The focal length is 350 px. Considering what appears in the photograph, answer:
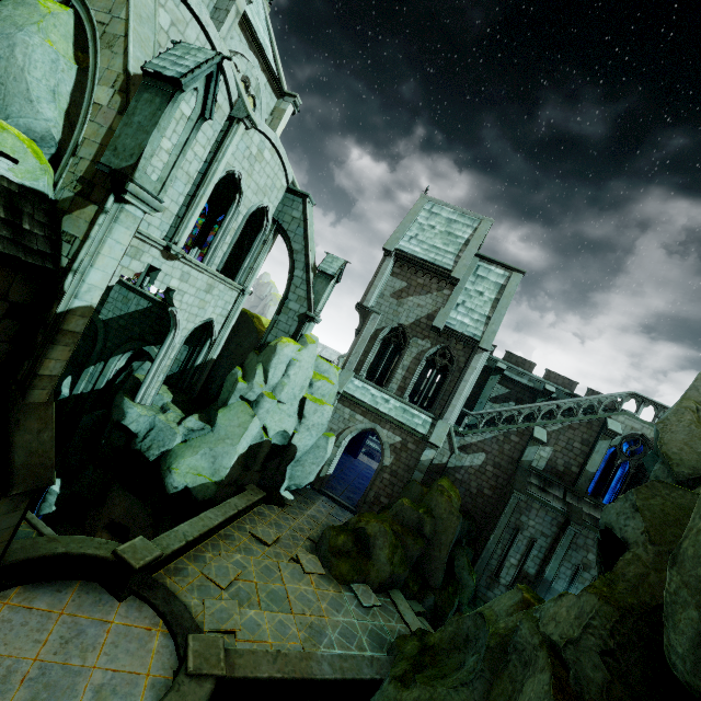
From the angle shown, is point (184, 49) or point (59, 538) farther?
point (59, 538)

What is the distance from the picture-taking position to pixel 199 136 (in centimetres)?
1362

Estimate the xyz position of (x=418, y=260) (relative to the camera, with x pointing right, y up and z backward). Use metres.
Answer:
(4.47, 5.91, -22.91)

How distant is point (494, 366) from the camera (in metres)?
24.3

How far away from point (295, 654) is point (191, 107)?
45.3 feet

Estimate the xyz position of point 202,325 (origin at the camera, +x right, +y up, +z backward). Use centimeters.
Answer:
(-853, 142, -2014)

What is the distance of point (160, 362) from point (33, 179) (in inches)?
427

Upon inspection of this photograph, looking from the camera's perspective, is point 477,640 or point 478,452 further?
point 478,452

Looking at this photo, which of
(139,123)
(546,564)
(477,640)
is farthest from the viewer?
(546,564)

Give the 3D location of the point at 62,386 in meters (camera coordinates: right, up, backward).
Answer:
(-17.79, -2.20, -21.69)

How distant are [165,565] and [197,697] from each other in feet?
15.5

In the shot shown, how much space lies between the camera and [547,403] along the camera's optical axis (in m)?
21.0

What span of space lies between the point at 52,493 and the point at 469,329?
2499cm

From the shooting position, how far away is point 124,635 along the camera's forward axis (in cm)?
854

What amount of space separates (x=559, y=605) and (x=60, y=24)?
16806mm

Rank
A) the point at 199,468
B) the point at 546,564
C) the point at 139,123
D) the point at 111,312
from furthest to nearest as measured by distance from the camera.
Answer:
1. the point at 111,312
2. the point at 546,564
3. the point at 199,468
4. the point at 139,123

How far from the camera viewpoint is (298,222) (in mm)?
19453

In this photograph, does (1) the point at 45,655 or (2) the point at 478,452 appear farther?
(2) the point at 478,452

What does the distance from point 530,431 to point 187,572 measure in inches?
752

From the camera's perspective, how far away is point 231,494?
1641cm

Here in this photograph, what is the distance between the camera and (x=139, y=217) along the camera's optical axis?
7855 millimetres

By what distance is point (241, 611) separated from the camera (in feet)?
35.0

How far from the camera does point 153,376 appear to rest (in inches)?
666
